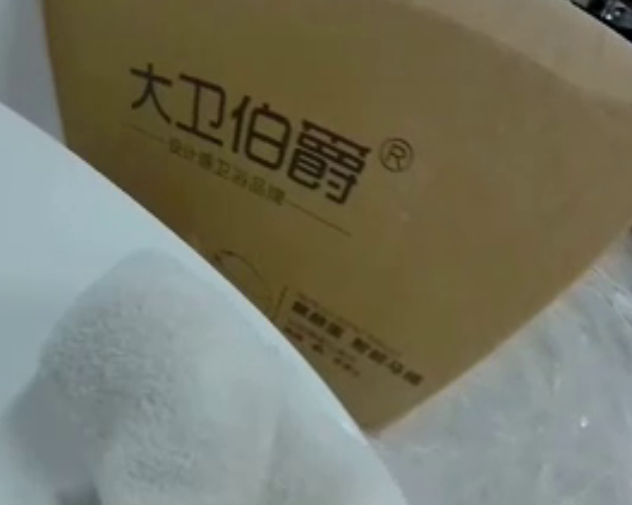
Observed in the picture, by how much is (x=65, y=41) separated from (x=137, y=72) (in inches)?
6.72

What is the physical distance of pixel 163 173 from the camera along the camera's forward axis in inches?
20.92

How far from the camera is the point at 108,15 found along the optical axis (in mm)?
420

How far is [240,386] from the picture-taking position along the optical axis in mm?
99

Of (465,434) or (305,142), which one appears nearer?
(305,142)

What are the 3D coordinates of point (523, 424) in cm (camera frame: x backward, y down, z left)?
(-82.2, 38.1, -53.1)

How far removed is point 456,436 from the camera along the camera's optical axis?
727 mm

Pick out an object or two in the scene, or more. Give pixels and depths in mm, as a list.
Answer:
- white terry cloth (154, 429): 84 mm

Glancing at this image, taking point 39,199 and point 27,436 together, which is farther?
point 39,199

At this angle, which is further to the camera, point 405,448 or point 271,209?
point 405,448

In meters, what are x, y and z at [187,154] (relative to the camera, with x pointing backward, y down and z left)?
(-0.495, -0.144, 0.171)

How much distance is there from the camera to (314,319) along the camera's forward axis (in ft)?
1.861

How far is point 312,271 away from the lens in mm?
521

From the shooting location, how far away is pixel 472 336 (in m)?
0.468

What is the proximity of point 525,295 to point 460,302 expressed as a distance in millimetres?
75

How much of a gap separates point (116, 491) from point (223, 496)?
0.101 feet

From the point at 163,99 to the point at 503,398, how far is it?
3.107 ft

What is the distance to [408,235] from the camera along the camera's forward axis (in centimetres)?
43.4
